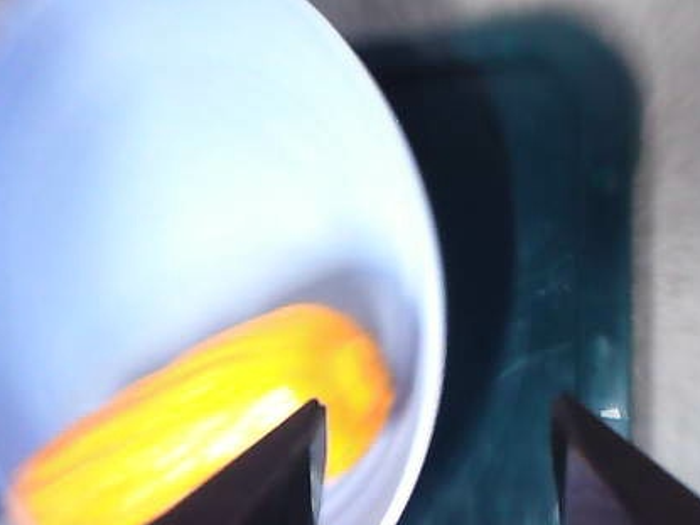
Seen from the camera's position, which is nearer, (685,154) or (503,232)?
(685,154)

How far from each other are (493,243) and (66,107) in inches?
6.16

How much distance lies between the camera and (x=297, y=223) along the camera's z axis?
0.741 ft

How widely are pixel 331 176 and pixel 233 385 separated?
6.5 cm

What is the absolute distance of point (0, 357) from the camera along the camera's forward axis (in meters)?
0.282

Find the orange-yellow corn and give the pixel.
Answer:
(196,424)

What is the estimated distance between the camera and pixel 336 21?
221 mm

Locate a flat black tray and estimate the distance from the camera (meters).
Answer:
(542, 311), 0.188 meters

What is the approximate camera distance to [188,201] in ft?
0.820

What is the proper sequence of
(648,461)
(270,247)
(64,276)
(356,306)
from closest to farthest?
(648,461)
(356,306)
(270,247)
(64,276)

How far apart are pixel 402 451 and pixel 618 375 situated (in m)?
0.056

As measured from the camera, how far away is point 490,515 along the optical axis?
0.201 m

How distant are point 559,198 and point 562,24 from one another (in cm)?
4.2

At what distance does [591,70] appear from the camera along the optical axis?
17.3 cm

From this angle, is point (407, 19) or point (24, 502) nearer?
point (407, 19)

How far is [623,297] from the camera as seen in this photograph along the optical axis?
175 mm

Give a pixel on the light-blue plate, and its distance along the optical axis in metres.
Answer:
[122,140], 0.261 metres

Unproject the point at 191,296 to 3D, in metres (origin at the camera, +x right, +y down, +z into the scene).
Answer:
(-0.050, 0.011, 0.252)

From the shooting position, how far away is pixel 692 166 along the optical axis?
0.555 ft

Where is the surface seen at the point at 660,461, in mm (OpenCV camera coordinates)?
(74, 48, 178)
